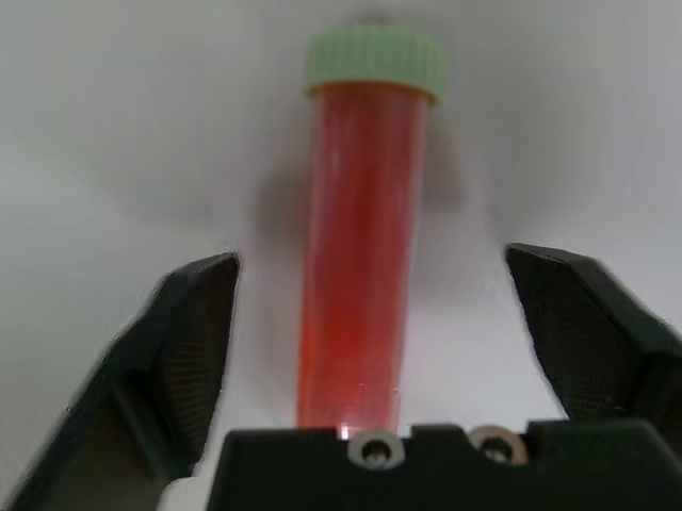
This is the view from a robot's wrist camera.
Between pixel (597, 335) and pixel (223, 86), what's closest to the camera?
pixel (597, 335)
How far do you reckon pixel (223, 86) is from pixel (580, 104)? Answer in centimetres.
9.6 centimeters
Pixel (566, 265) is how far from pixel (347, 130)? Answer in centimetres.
5.0 centimeters
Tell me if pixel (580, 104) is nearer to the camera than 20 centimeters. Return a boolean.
true
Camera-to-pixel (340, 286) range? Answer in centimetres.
9.5 centimeters
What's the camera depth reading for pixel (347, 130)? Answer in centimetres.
8.7 centimeters
